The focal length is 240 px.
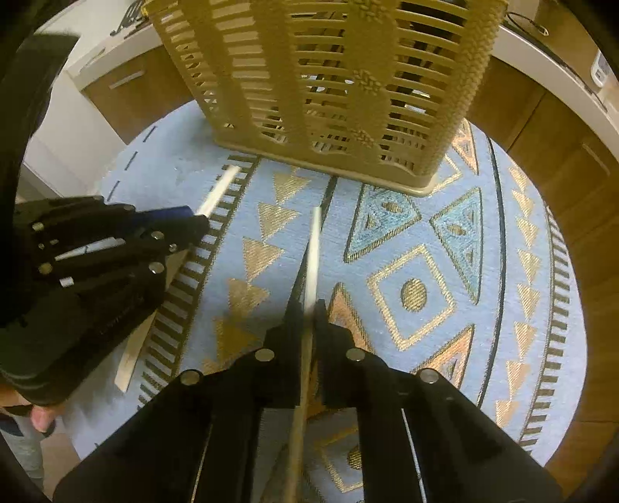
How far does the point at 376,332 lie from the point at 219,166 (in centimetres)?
15.6

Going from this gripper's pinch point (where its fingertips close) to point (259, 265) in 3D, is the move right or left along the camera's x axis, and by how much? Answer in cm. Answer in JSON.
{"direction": "left", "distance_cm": 2.9}

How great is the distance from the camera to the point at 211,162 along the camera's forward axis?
0.167 m

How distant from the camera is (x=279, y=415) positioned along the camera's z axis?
0.104m

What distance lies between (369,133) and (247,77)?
0.077 m

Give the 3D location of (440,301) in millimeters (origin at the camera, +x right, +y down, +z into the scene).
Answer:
(73, 28, 116)

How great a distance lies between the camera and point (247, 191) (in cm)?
15.2

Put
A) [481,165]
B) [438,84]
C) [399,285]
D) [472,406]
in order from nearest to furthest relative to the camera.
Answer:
[472,406], [438,84], [399,285], [481,165]

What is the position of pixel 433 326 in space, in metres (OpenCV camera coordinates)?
(0.068, 0.040, 0.112)

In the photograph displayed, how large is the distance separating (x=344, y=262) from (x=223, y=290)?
0.070 m

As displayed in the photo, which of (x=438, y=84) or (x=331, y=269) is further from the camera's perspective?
(x=331, y=269)

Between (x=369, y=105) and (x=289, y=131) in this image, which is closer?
(x=369, y=105)

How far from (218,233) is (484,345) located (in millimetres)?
178

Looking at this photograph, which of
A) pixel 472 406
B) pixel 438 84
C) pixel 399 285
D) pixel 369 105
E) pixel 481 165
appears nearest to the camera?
pixel 472 406

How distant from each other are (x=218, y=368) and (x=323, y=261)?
84 mm

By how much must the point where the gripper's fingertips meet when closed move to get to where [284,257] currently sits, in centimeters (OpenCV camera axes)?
(-1.4, -3.4, 0.4)

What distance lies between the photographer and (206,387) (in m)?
0.062

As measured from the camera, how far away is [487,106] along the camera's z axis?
0.761 ft

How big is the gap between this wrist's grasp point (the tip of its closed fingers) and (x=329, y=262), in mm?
33

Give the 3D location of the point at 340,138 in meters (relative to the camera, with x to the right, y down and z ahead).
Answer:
(0.020, -0.070, 0.133)

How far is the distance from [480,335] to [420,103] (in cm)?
12.8

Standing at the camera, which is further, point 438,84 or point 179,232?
point 179,232

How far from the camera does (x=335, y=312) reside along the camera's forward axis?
120 millimetres

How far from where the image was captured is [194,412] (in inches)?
2.06

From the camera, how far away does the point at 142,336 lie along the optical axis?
0.401 feet

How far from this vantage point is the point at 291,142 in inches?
5.83

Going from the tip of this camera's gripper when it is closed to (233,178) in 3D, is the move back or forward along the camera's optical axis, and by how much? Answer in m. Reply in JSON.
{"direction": "forward", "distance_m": 0.028}
